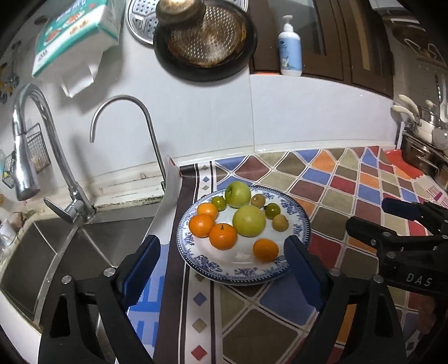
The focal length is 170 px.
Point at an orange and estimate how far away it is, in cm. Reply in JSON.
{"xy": [223, 236], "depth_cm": 23.2}
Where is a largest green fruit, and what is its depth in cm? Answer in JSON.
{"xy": [248, 220], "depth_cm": 24.5}
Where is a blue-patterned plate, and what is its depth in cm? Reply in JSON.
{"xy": [300, 215], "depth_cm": 27.2}
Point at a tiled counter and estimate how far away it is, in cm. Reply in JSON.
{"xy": [336, 190], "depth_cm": 33.3}
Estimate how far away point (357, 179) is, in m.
0.36
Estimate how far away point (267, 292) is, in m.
0.18
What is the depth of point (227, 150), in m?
0.44
